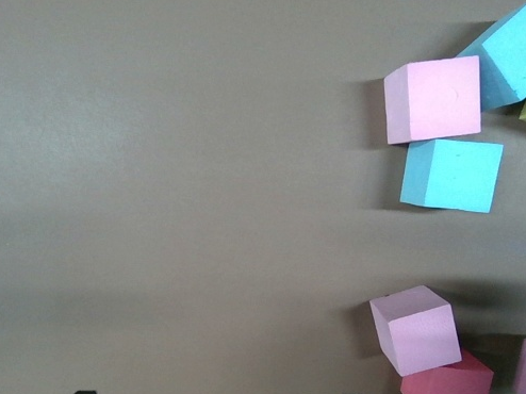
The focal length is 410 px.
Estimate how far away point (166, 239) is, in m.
0.431
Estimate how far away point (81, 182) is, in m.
0.420
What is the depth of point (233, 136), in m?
0.410
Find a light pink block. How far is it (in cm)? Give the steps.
Pixel: (430, 95)
Edge pixels: (386, 105), (479, 94)
Span in pixels = √((479 − 386)² + (105 − 94)²) = 94 px
Real span ≈ 7.8 cm
Distance from the camera = focal length × real span ÷ span in pixels = 410 × 7.8 ÷ 94 = 34.0 cm
